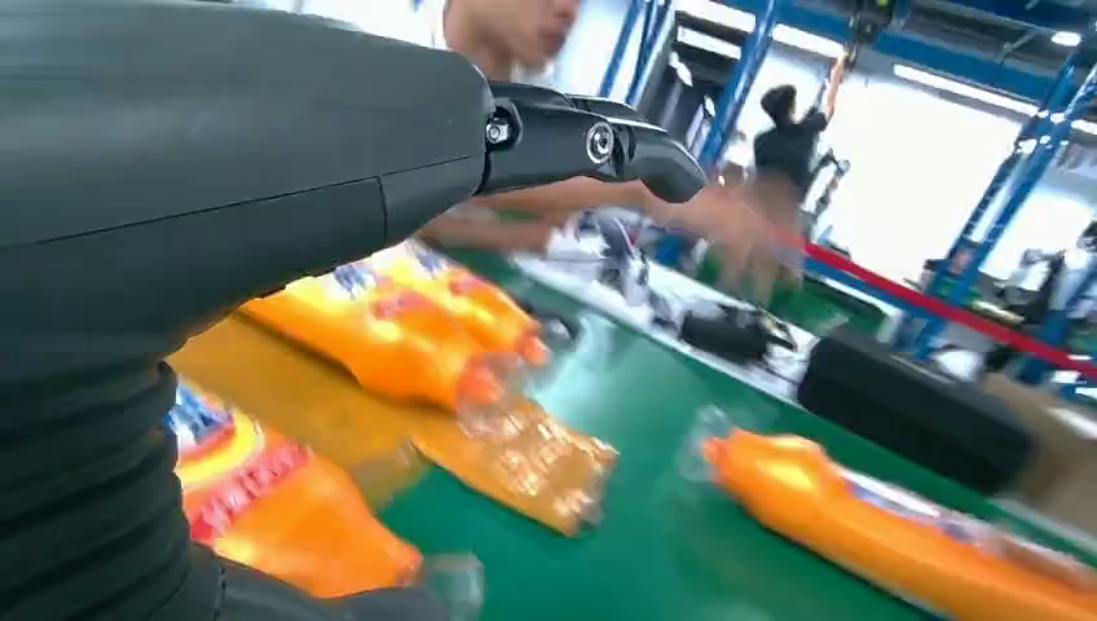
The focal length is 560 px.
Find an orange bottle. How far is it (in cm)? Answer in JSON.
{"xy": [934, 555], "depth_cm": 34.7}
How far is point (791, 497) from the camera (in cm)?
37.6
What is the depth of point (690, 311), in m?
0.783
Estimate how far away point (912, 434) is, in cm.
59.7
